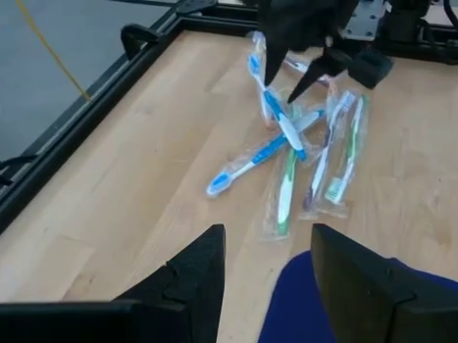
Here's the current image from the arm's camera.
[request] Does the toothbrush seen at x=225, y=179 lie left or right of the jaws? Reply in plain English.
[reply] Left for the toothbrush seen at x=225, y=179.
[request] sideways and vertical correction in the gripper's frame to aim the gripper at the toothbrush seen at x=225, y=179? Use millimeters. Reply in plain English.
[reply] Move 24 millimeters left and 66 millimeters down.
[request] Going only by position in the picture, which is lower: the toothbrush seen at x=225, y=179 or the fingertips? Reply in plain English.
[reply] In the picture, the fingertips appear lower than the toothbrush seen at x=225, y=179.
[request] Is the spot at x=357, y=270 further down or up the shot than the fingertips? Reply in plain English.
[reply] The spot at x=357, y=270 is further down in the shot.
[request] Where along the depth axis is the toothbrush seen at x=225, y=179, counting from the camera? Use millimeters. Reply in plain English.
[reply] The depth is 354 millimeters.
